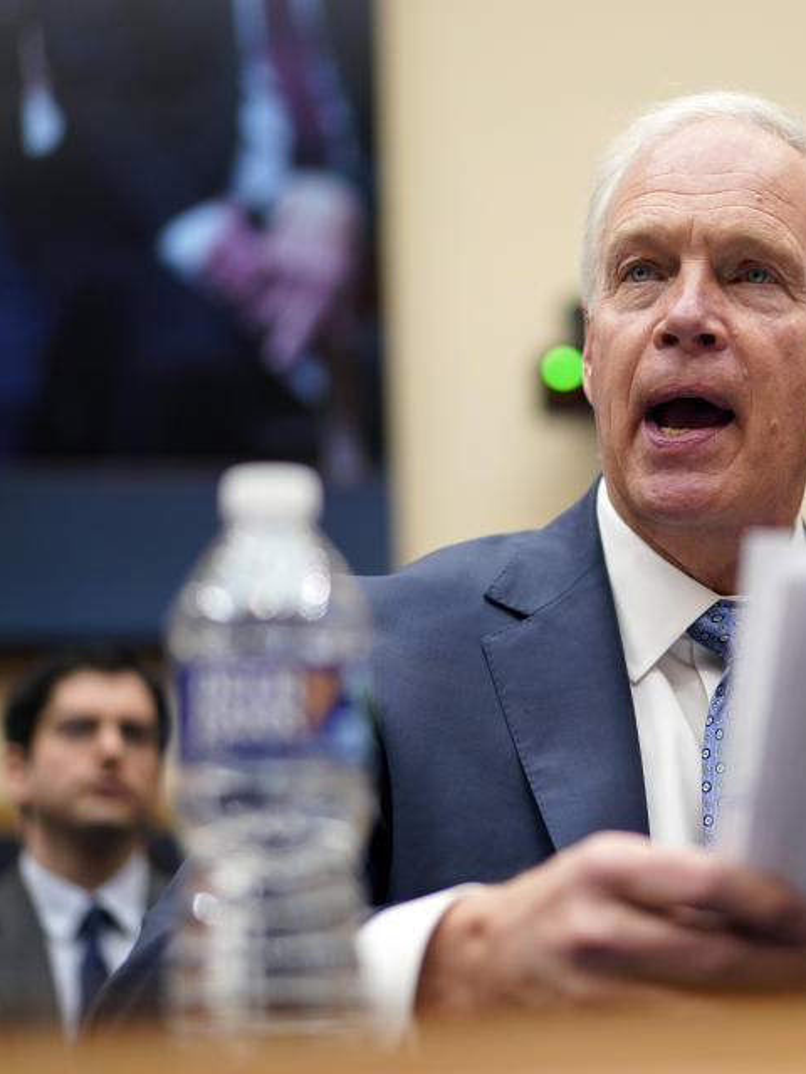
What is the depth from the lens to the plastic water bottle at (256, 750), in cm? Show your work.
Opposite edges: (267, 462), (274, 1031)
True span across the line of sight ~ 19.1 cm
Span in pixels = sqrt((274 - 267)**2 + (1031 - 462)**2) = 569 px
Focal length ~ 3740 px
Distance = focal length * true span / span in pixels = 3740 * 19.1 / 569 = 125.5 cm
